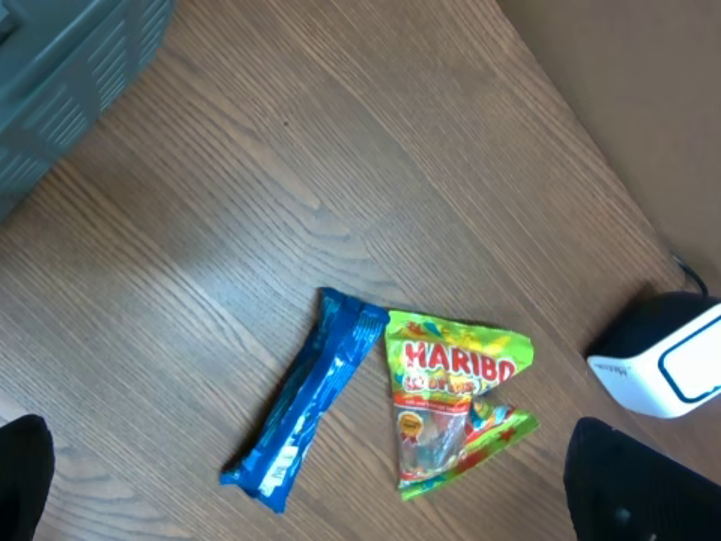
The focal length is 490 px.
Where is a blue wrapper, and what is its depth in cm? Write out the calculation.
Pixel: (352, 322)
Edges: (251, 496), (358, 300)
Size in the image = sqrt((358 - 251)^2 + (496 - 300)^2) = 223 px
Real size ≈ 18.5 cm
Depth = focal length * real size / size in the image = 490 * 18.5 / 223 = 40.7 cm
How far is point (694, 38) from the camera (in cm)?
36.3
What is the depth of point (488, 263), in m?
0.47
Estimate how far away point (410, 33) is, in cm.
43.1
